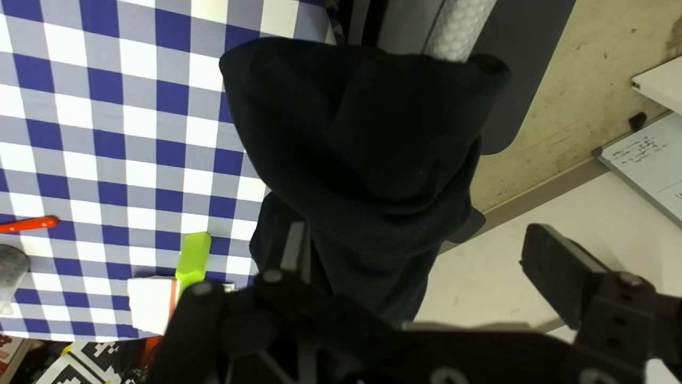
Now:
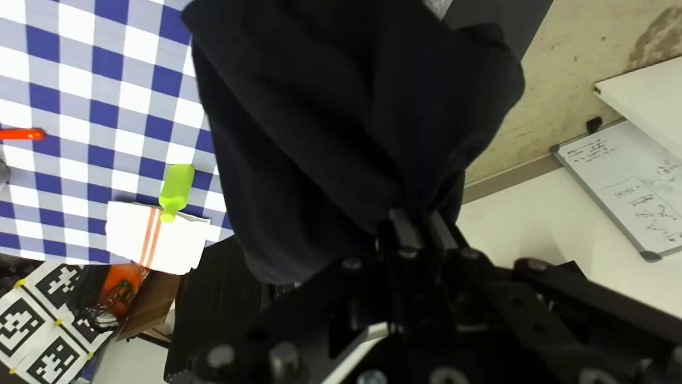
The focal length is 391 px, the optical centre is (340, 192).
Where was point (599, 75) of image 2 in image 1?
[634, 69]
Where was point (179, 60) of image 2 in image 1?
[180, 131]
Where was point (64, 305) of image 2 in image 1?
[110, 367]
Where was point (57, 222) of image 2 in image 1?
[82, 303]
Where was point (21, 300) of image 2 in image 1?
[69, 366]
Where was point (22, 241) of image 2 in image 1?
[51, 325]
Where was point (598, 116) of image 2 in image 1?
[640, 112]
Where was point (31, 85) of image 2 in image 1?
[38, 175]
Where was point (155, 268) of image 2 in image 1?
hidden
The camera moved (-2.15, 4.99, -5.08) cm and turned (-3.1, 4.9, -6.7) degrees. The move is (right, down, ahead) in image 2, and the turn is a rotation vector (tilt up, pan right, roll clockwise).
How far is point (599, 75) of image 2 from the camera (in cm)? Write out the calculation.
Match in image 1: (634, 69)
Lens distortion: small
Without the rotation = (634, 69) rotated by (3.1, -4.9, 6.7) degrees = (601, 85)
Parallax in y = 85 - 75 = 10 px
Pixels from centre = 85 - 192 = -107 px
Depth = (focal length · move down - pixels from centre · move ahead) / parallax = (391 · 4.99 - (-107) · (-5.08)) / 10 = (1951.09 - 543.56) / 10 = 1407.53 / 10 = 140.8 cm
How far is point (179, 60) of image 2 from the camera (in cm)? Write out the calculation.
Match in image 1: (180, 131)
Lens distortion: small
Without the rotation = (180, 131) rotated by (3.1, -4.9, 6.7) degrees = (147, 85)
Parallax in x = 147 - 179 = -32 px
Pixels from centre = 147 - 340 = -193 px
Depth = (focal length · move right - pixels from centre · move ahead) / parallax = (391 · (-2.15) - (-193) · (-5.08)) / (-32) = (-840.65 - 980.44) / (-32) = -1821.09 / (-32) = 56.9 cm
